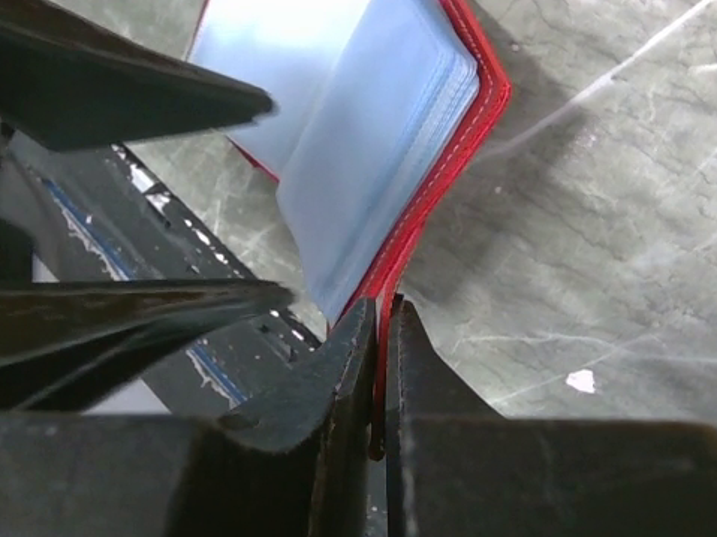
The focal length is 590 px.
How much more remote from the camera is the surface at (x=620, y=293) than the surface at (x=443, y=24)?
0.024 m
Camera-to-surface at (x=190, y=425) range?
0.035 m
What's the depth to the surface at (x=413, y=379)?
0.093 m
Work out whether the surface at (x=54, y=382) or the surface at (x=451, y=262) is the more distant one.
the surface at (x=451, y=262)
